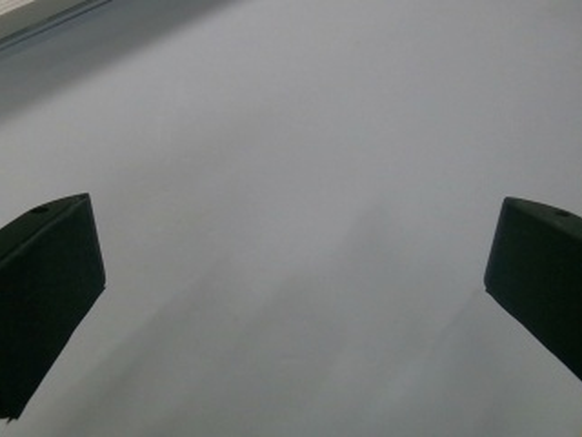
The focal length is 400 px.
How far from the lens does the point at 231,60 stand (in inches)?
7.30

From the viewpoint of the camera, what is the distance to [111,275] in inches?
5.10

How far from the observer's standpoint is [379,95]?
7.20 inches

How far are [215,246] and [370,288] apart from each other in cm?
5.5

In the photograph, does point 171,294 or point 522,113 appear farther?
point 522,113

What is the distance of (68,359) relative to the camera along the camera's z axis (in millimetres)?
115

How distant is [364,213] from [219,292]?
0.202 ft

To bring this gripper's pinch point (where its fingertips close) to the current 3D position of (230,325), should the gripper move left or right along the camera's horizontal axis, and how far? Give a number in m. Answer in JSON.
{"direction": "left", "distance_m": 0.023}

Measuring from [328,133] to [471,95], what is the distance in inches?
2.94

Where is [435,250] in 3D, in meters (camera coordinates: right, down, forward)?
(0.052, 0.012, 0.147)

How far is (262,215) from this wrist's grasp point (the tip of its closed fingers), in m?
0.037

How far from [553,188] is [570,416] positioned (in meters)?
0.087

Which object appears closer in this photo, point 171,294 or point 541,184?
point 171,294

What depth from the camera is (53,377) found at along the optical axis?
0.369 ft

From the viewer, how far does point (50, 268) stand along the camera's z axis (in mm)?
69

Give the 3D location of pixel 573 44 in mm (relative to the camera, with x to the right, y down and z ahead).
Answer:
(148, -91, 216)

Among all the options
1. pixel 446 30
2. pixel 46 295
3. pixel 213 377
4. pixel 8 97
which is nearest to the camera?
pixel 46 295

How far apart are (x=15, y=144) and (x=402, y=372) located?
16.7 cm

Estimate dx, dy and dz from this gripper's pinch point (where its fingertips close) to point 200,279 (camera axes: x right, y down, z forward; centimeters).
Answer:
(-3.4, 1.9, 2.0)

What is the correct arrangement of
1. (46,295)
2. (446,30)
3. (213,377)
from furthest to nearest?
(446,30), (213,377), (46,295)

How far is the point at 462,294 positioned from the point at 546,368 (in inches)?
1.28

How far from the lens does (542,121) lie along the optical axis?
185 millimetres

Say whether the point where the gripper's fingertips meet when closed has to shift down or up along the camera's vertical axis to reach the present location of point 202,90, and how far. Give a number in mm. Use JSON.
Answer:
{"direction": "up", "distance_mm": 60}

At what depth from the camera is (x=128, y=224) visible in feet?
0.456

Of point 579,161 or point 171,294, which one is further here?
point 579,161

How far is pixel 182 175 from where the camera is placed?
0.497 ft

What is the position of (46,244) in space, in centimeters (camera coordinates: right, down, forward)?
(-4.5, 0.5, 6.9)
